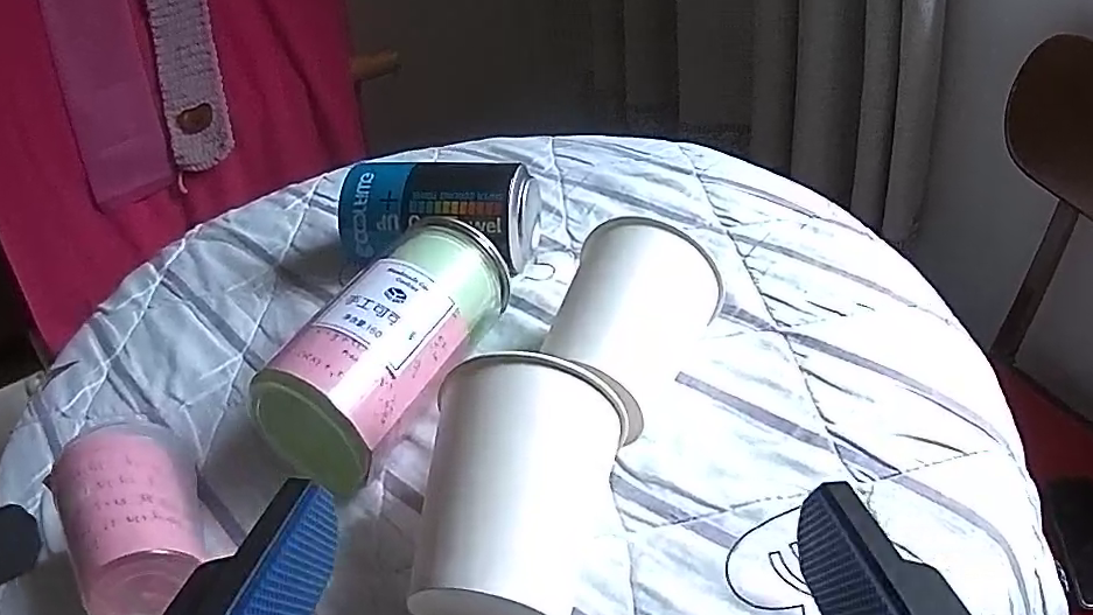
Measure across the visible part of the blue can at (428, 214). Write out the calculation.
Real span ≈ 11.9 cm
Endpoints: (338, 212), (537, 218)
Span in pixels = √((537 − 338)² + (218 − 212)²) = 199 px
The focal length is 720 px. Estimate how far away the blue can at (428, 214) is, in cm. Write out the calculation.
Depth = focal length × real span ÷ span in pixels = 720 × 11.9 ÷ 199 = 43.1 cm
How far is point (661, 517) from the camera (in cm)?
27.3
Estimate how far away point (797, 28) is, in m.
0.905
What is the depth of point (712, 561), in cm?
25.3
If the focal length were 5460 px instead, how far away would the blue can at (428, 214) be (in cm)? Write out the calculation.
Depth = focal length × real span ÷ span in pixels = 5460 × 11.9 ÷ 199 = 326.5 cm
